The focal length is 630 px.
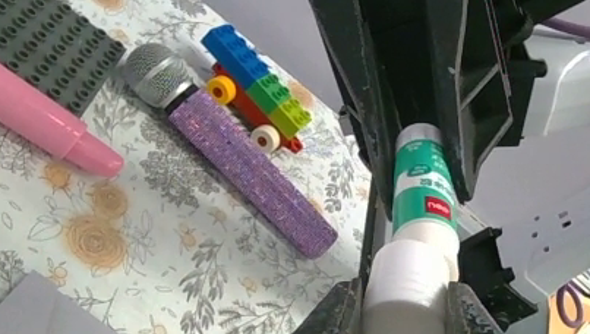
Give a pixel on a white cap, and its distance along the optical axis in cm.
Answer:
(404, 287), 13.4 cm

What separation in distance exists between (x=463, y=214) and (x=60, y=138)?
57.6cm

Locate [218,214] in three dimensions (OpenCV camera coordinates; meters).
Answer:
(-0.063, 0.042, 0.567)

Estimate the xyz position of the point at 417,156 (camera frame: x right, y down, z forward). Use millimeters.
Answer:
(41, -4, 206)

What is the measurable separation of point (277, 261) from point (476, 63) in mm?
359

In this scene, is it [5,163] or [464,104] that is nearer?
[464,104]

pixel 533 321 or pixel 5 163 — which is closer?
pixel 5 163

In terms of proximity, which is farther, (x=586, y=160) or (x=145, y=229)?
(x=586, y=160)

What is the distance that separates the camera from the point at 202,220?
55.1 cm

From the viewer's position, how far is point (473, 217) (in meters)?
0.904

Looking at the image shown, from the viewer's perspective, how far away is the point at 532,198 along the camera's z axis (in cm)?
88.3

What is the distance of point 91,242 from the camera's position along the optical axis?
1.537 feet

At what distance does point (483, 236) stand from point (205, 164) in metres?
0.263

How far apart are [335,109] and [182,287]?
0.400 m

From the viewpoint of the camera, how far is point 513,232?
1.808ft

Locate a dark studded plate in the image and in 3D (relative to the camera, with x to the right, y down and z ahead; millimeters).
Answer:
[22,21], at (-206, -111, 543)

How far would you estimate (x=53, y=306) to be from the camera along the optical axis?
42.1 cm

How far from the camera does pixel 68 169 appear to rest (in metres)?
0.496

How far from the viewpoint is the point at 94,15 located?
0.618 m
